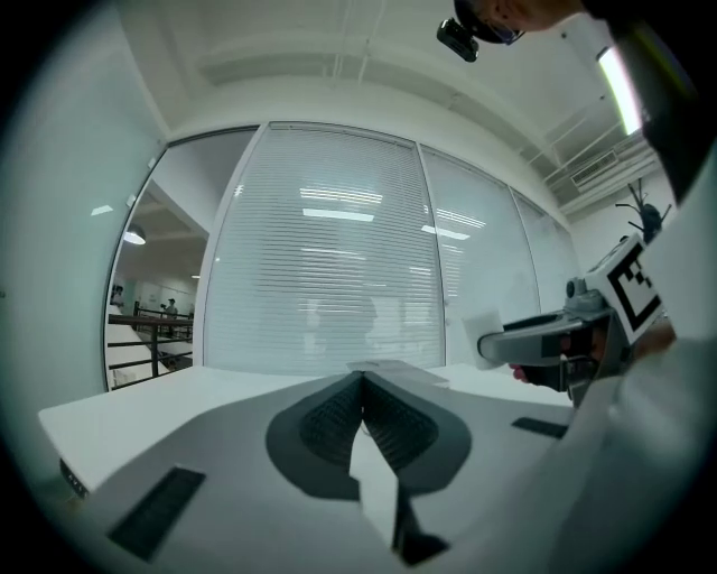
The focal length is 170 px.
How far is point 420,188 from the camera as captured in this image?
0.867 metres

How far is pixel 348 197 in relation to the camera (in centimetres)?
75.7

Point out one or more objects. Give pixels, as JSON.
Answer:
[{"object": "ceiling strip lamp", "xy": [618, 91]}]

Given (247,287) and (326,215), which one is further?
(326,215)

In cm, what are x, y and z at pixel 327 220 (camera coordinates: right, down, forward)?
(-13.6, -29.4, 71.3)

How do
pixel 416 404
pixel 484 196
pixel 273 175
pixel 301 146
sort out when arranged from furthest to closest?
pixel 484 196, pixel 301 146, pixel 273 175, pixel 416 404

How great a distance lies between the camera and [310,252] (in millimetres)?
669

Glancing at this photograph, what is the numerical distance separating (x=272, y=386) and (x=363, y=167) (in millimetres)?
1071

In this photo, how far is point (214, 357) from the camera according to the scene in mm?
505

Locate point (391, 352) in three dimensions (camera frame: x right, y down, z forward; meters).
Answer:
(0.136, 0.271, 0.662)

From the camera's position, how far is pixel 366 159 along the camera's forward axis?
2.738ft

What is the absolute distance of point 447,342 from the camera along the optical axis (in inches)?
28.02

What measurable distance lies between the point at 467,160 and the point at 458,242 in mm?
837

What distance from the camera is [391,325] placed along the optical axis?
682mm

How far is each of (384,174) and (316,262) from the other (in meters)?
0.642

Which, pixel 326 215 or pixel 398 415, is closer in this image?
pixel 398 415

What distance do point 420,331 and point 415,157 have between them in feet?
3.540

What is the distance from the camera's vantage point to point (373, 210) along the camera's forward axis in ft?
2.528
